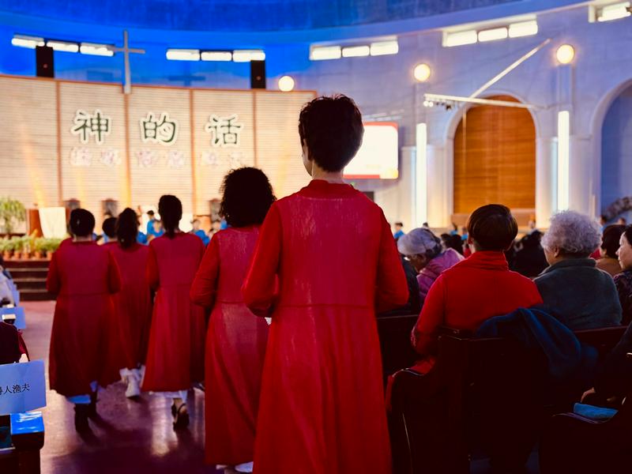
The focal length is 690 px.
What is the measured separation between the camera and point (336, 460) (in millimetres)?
2059

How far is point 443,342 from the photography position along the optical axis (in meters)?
2.65

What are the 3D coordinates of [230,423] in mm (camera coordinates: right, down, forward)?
(-397, 866, 3203)

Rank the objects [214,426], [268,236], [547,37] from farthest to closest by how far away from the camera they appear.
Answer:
[547,37] → [214,426] → [268,236]

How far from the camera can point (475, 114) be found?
57.3 ft

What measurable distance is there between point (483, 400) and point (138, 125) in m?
15.0

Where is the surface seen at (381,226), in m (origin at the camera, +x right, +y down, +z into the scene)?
(0.20, -0.03, 2.14)

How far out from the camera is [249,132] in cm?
1736

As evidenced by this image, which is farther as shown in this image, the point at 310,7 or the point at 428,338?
the point at 310,7

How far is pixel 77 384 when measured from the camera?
4.38 meters

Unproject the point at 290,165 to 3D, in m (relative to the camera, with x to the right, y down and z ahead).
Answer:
(-0.66, -1.83, 17.66)

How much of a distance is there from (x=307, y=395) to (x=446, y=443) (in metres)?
0.91

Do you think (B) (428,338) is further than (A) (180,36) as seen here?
No

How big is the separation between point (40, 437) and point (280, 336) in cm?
80

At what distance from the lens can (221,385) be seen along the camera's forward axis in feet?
10.6

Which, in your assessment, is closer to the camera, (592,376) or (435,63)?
(592,376)

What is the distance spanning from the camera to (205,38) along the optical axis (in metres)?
18.2

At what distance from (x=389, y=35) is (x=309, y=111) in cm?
1625

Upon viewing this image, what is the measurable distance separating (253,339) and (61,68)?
16.1 meters

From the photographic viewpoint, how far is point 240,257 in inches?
129

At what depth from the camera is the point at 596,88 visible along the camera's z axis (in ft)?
49.0

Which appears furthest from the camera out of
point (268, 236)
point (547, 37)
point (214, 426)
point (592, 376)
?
point (547, 37)

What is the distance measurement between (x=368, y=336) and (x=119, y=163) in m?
15.2
